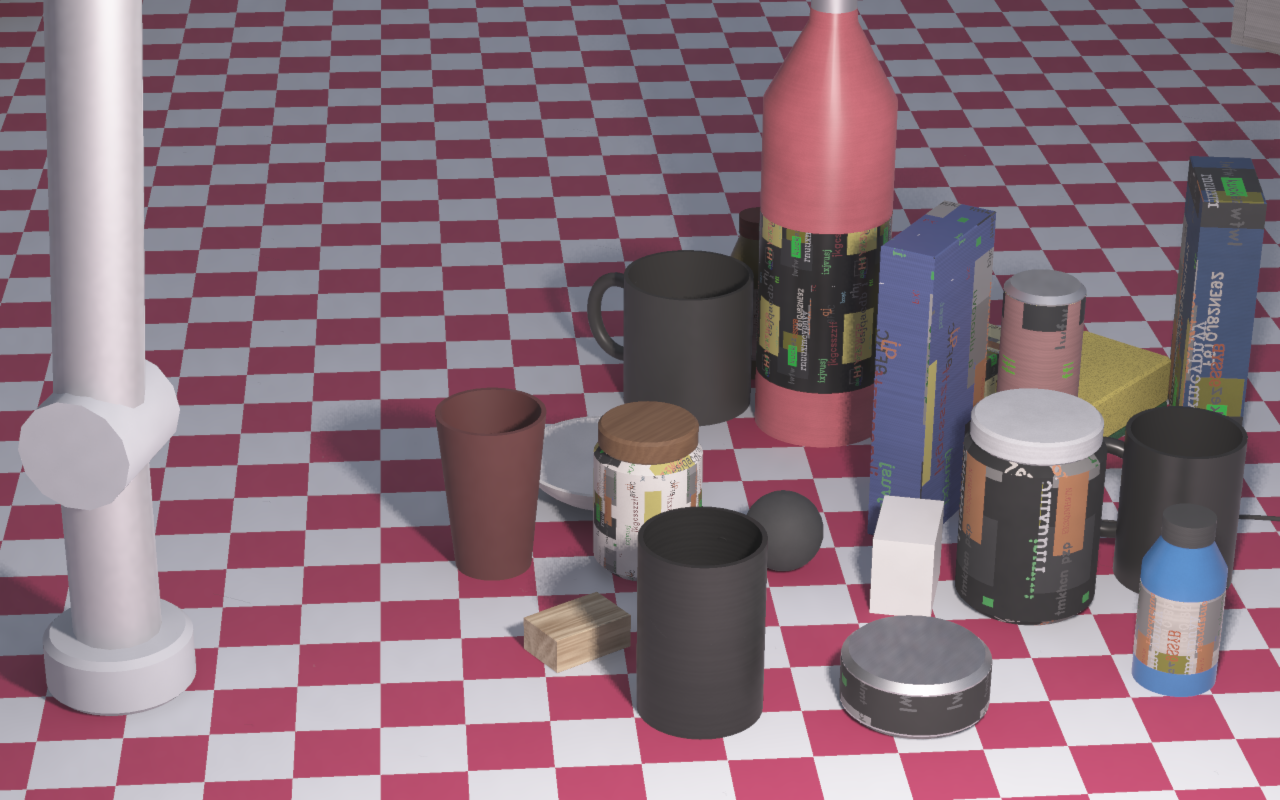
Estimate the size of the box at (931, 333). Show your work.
Actual size: about 18.4 cm
Endpoints: (920, 498), (940, 203)
Size in pixels = sqrt((940 - 920)^2 + (498 - 203)^2) = 296 px
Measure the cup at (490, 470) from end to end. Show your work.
Actual size: about 11.8 cm
Endpoints: (490, 388), (490, 580)
Size in pixels = 580 - 388 = 192 px
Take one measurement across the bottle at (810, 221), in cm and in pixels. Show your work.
Actual size: about 8.6 cm
Endpoints: (760, 220), (891, 225)
Size in pixels = sqrt((891 - 760)^2 + (225 - 220)^2) = 131 px
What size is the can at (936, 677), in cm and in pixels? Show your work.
Actual size: about 8.3 cm
Endpoints: (840, 673), (990, 680)
Size in pixels = sqrt((990 - 840)^2 + (680 - 673)^2) = 150 px
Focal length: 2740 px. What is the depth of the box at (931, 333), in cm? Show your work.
Depth = focal length * actual size / size in pixels = 2740 * 18.4 / 296 = 170.3 cm
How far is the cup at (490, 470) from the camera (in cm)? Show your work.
Depth = focal length * actual size / size in pixels = 2740 * 11.8 / 192 = 168.4 cm
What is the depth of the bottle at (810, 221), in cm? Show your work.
Depth = focal length * actual size / size in pixels = 2740 * 8.6 / 131 = 179.9 cm
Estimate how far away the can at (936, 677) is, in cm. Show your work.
Depth = focal length * actual size / size in pixels = 2740 * 8.3 / 150 = 151.6 cm
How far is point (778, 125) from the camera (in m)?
1.77
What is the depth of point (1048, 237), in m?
2.19
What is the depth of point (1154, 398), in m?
1.89
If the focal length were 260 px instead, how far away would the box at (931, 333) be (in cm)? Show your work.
Depth = focal length * actual size / size in pixels = 260 * 18.4 / 296 = 16.2 cm
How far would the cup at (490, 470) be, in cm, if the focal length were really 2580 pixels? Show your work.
Depth = focal length * actual size / size in pixels = 2580 * 11.8 / 192 = 158.6 cm
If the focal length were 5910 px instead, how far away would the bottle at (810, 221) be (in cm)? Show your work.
Depth = focal length * actual size / size in pixels = 5910 * 8.6 / 131 = 388.0 cm
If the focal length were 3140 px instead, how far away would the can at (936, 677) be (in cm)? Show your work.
Depth = focal length * actual size / size in pixels = 3140 * 8.3 / 150 = 173.7 cm
